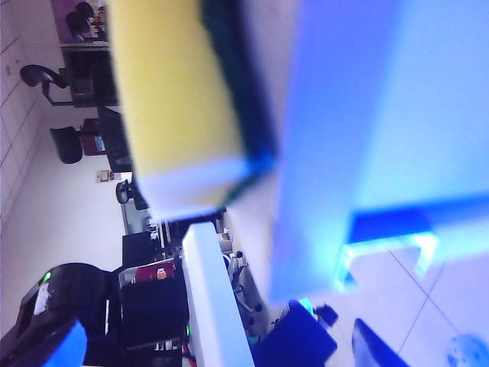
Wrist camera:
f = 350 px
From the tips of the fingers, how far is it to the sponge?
About 5.9 cm.

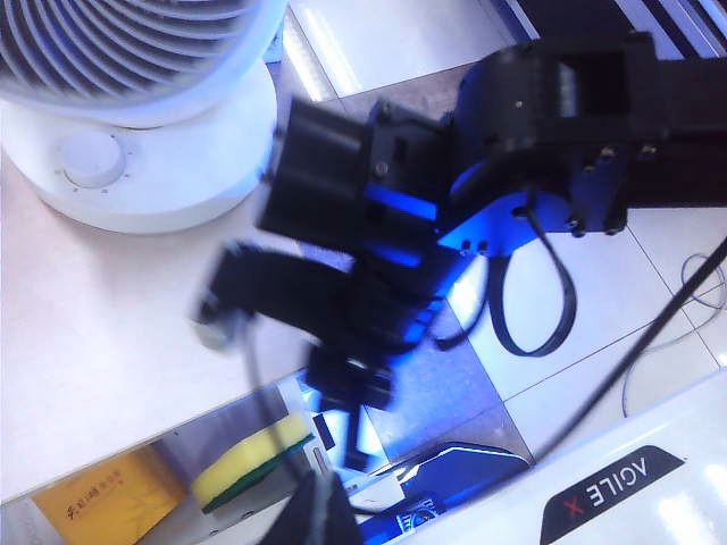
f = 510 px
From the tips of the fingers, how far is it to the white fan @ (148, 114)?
About 25.5 cm.

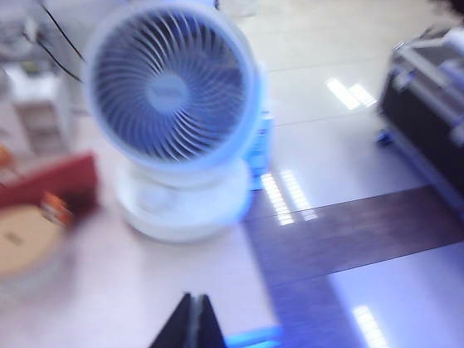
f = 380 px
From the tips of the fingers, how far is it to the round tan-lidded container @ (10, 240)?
About 43.9 cm.

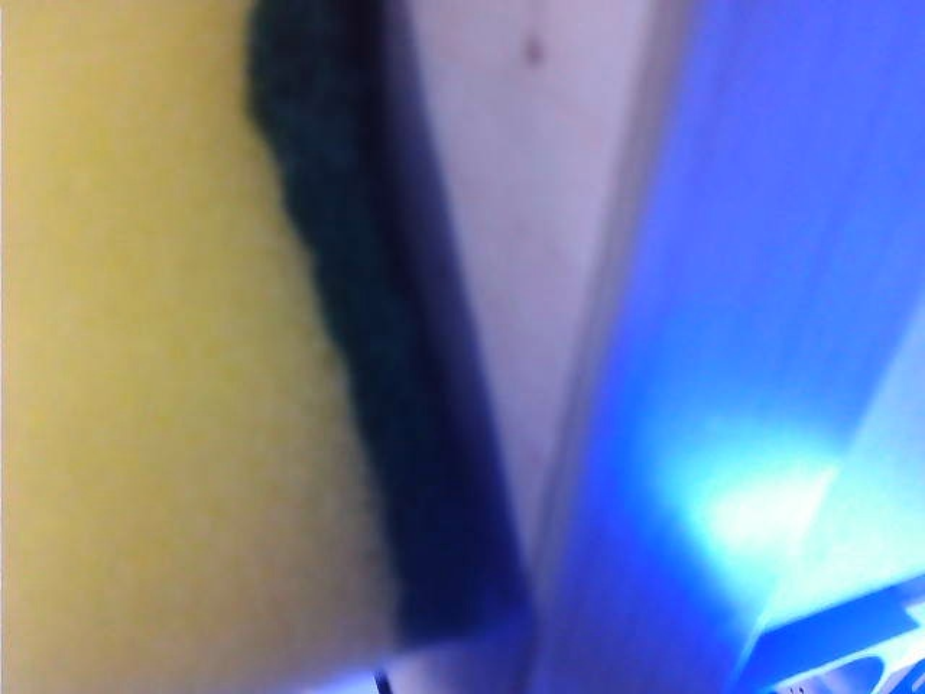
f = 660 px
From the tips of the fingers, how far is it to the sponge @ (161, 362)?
About 4.9 cm.

